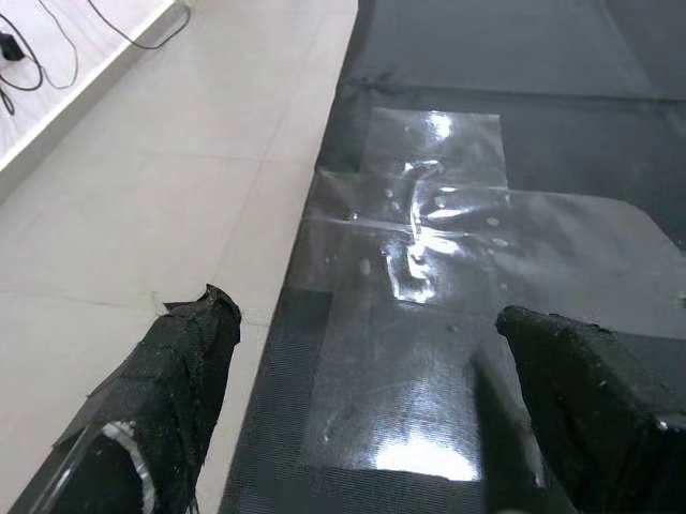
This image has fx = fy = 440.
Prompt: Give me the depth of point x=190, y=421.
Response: 7.4 cm

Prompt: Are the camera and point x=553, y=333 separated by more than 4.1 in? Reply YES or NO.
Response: NO

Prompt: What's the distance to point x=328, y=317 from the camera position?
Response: 14.4 cm

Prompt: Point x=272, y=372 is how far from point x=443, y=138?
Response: 13.7 cm

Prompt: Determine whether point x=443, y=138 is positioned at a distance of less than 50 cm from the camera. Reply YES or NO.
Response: YES

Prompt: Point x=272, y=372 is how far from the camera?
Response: 13.4 cm

